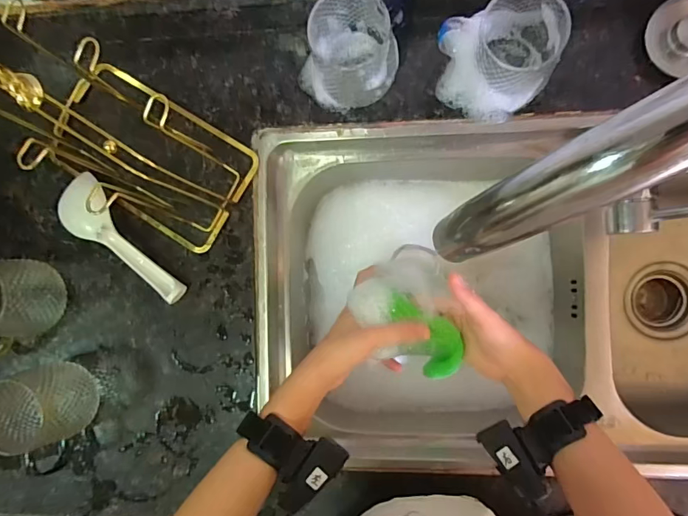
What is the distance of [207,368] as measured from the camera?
20.25 inches

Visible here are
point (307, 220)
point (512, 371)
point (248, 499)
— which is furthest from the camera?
point (307, 220)

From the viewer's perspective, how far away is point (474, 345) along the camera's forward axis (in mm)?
436

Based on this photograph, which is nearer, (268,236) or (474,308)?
(474,308)

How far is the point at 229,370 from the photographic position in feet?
1.680

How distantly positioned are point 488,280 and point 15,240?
60.4cm

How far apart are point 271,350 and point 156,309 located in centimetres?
14.1

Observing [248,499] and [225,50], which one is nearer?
[248,499]

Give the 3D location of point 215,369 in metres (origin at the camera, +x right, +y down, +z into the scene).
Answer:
(-0.148, 0.130, 0.513)

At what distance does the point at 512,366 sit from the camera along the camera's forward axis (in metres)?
0.413

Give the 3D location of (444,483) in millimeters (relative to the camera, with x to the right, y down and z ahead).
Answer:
(113, 254, 487)

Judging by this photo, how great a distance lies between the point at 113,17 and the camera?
513 mm

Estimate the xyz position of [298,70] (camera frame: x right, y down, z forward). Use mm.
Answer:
(-52, -212, 526)

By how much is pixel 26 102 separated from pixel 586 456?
0.521m

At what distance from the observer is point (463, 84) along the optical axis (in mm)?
487

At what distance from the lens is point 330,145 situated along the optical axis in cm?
53.7

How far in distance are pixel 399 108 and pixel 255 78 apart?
16.9 centimetres

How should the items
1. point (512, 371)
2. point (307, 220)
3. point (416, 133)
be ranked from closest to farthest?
point (512, 371), point (416, 133), point (307, 220)

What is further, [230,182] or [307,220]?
[307,220]

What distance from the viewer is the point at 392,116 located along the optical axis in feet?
1.677

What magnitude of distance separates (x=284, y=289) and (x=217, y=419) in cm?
16.8

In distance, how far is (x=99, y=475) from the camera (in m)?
0.519

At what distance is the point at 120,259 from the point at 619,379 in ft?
2.249
